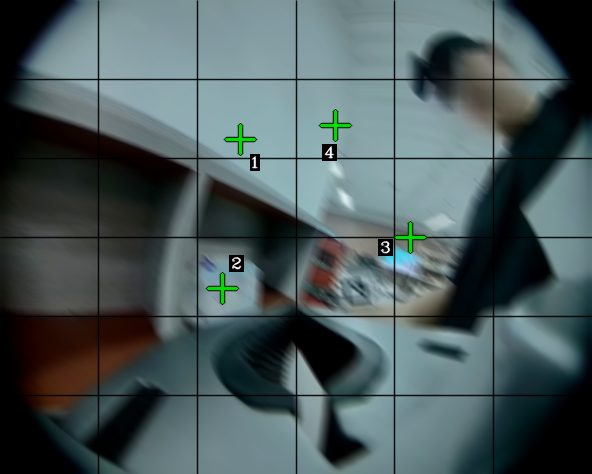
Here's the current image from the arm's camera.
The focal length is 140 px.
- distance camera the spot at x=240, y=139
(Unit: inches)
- ~8.6 in
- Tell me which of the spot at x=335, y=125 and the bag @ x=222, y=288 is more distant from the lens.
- The spot at x=335, y=125
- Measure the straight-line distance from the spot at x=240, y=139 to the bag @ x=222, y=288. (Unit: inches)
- ~10.3 in
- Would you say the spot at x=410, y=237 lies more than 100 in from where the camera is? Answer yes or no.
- Yes
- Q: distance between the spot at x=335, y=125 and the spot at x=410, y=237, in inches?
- ~196.2 in
